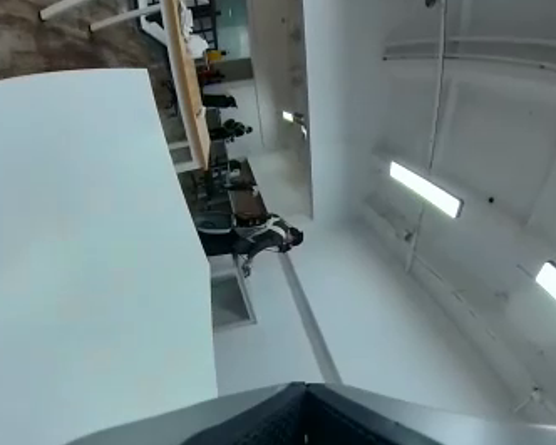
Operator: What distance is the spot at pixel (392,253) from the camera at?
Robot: Somewhere near 355.9 cm.
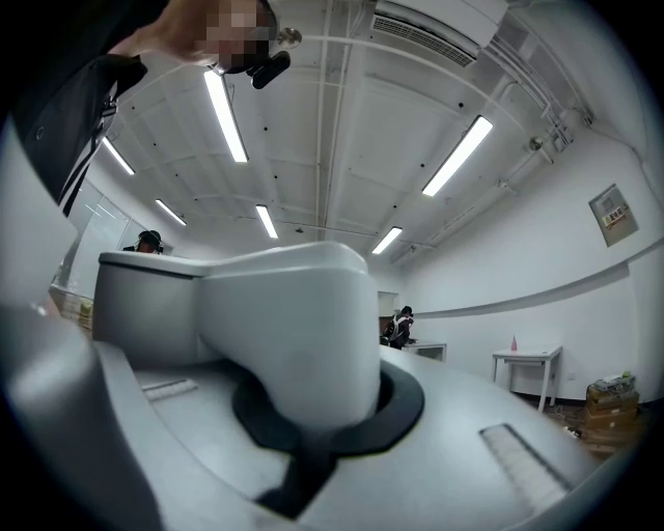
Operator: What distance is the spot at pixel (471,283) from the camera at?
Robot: Somewhere near 223.1 cm.
